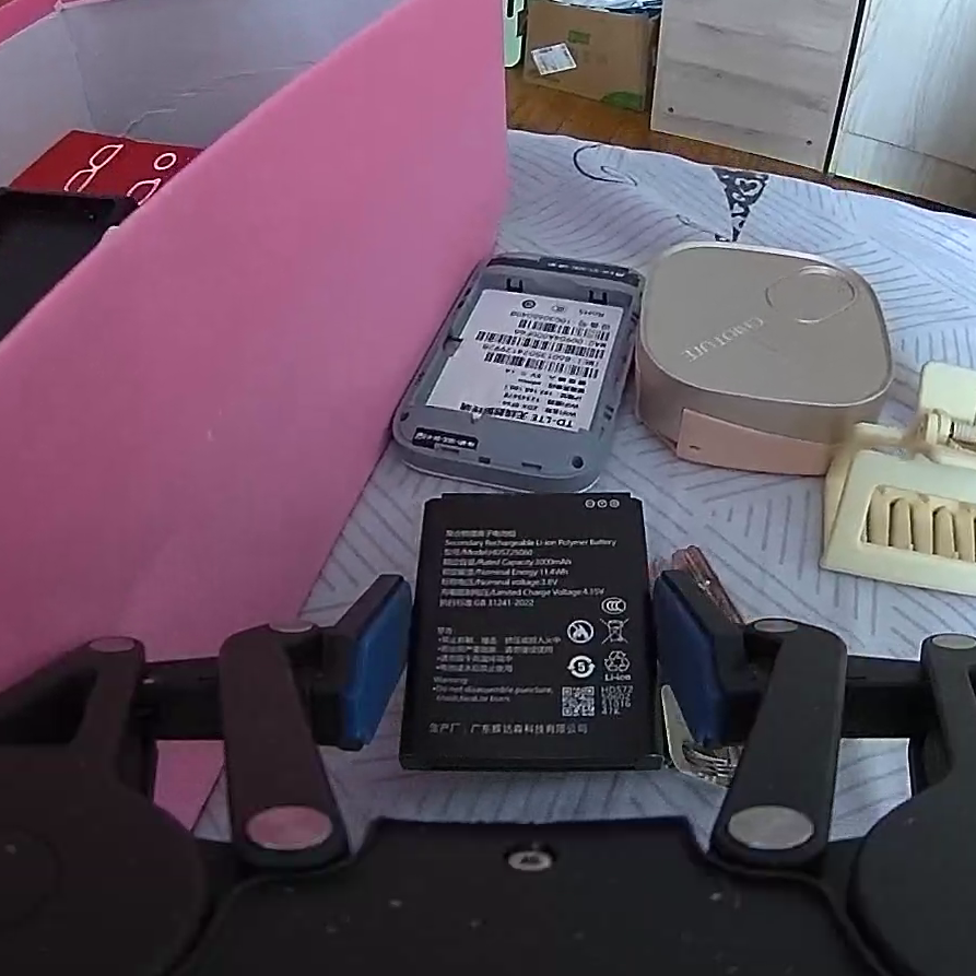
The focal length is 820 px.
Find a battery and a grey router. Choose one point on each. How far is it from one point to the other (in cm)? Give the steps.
Battery: pixel (520, 628), depth ≈ 13.0 cm
Grey router: pixel (518, 369), depth ≈ 23.5 cm
Offset in the image plane ≈ 4.7 cm
Depth offset = 23.5 - 13.0 = 10.5 cm
Distance = √(offset in the image plane² + depth offset²) = √(4.7² + 10.5²) = 11.5 cm
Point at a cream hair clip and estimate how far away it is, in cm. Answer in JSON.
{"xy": [928, 501], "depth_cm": 17.5}
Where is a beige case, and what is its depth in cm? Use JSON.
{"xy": [764, 353], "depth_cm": 20.9}
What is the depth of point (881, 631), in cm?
17.5
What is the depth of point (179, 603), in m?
0.132
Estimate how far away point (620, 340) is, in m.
0.244
